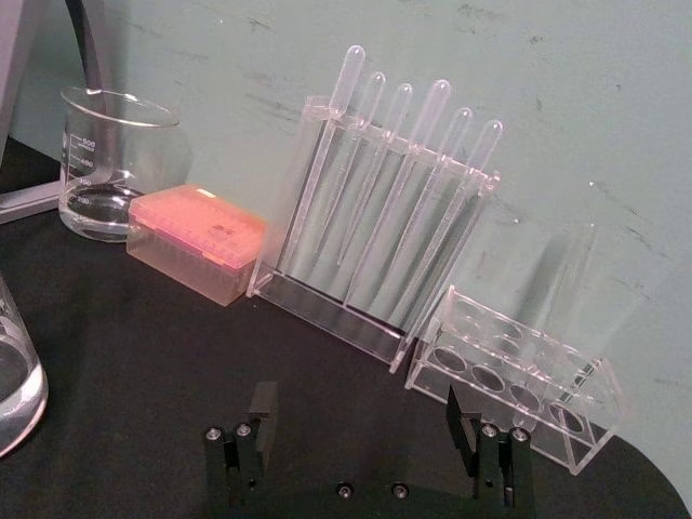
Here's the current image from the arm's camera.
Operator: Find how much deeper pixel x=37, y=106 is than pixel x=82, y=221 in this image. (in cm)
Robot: 10.4 cm
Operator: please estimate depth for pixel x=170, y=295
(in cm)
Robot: 36.2 cm
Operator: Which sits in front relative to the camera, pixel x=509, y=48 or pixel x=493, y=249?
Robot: pixel x=509, y=48
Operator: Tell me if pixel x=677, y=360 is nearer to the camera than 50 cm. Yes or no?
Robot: yes
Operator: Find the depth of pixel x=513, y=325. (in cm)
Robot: 40.1 cm
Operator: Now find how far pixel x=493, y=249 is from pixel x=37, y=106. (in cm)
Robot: 52.4 cm
